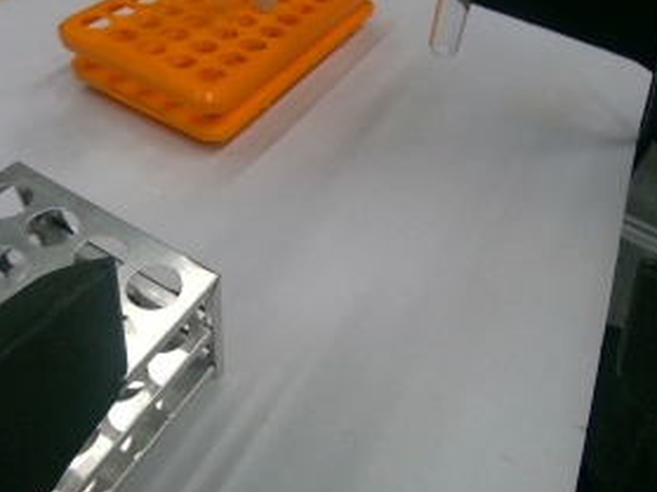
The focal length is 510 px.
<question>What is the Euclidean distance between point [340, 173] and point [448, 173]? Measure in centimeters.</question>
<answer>about 7.6 centimeters</answer>
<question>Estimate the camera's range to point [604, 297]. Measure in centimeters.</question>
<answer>about 30.1 centimeters</answer>
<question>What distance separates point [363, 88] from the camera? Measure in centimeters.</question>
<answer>about 39.7 centimeters</answer>
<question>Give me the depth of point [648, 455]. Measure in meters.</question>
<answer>about 0.357 meters</answer>
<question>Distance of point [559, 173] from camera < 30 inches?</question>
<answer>yes</answer>
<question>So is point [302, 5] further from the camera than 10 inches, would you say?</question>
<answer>yes</answer>
